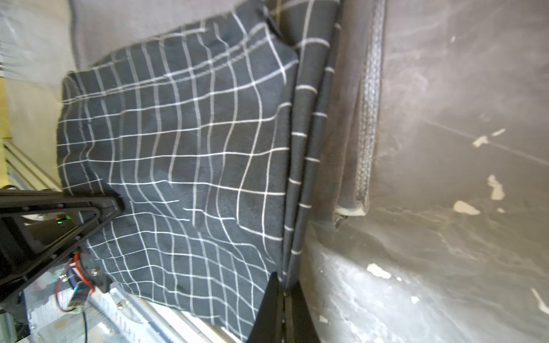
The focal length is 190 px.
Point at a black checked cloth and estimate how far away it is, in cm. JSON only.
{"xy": [191, 126], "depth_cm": 12.2}
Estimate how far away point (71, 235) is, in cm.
14.5
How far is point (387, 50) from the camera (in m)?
0.096
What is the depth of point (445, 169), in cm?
9.4
